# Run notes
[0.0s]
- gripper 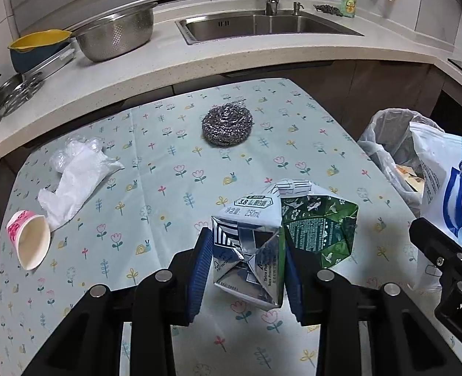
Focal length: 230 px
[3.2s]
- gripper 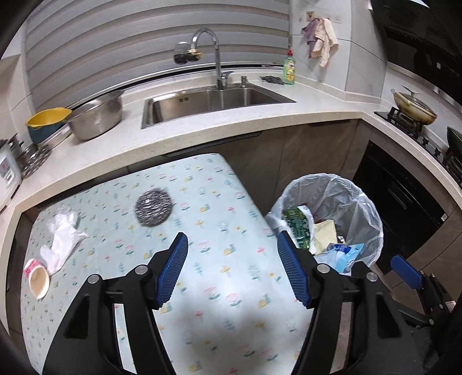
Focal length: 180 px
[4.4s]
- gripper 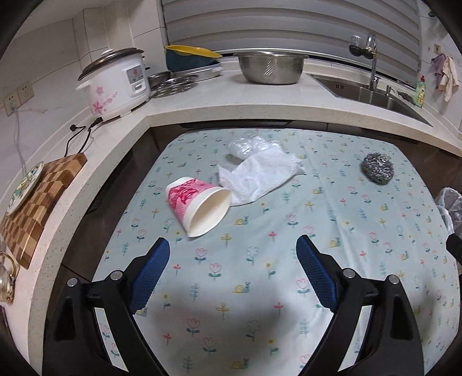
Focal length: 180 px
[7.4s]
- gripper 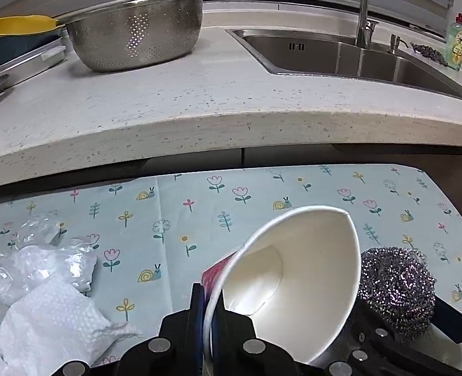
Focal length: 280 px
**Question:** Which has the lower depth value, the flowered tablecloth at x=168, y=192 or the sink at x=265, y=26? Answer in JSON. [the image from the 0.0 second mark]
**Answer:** {"value": "flowered tablecloth"}

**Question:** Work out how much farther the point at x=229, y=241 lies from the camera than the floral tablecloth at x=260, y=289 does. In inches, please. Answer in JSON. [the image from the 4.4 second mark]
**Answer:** {"value_in": 2.0}

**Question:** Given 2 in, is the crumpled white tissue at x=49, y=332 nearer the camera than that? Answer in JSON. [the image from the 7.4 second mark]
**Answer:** {"value": false}

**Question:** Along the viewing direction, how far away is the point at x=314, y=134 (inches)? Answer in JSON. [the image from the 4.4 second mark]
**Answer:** {"value_in": 15.9}

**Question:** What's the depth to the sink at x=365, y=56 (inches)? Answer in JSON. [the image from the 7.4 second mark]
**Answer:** {"value_in": 26.7}

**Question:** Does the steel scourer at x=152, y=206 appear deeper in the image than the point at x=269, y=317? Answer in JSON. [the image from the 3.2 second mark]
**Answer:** {"value": true}

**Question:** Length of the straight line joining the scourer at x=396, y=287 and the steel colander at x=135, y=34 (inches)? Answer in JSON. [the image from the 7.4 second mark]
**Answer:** {"value_in": 17.2}

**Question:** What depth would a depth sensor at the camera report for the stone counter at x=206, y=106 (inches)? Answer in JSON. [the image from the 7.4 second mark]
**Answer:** {"value_in": 10.7}

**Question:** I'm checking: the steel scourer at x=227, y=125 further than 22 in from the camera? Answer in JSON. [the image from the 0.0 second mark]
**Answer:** {"value": false}

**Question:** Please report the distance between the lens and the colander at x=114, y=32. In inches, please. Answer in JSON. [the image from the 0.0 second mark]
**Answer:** {"value_in": 16.5}

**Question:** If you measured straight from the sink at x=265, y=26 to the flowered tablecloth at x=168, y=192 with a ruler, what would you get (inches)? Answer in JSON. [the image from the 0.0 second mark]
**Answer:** {"value_in": 33.4}

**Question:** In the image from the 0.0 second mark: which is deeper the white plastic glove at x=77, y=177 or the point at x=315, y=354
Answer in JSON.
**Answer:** {"value": "white plastic glove at x=77, y=177"}

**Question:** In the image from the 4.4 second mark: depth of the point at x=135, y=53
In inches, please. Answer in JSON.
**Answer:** {"value_in": 15.1}

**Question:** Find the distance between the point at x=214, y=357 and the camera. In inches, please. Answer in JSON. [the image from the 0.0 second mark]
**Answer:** {"value_in": 6.5}

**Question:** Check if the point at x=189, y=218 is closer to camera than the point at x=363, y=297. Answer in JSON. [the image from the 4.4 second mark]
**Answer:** {"value": false}

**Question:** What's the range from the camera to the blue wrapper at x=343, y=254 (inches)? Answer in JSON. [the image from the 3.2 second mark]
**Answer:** {"value_in": 10.5}

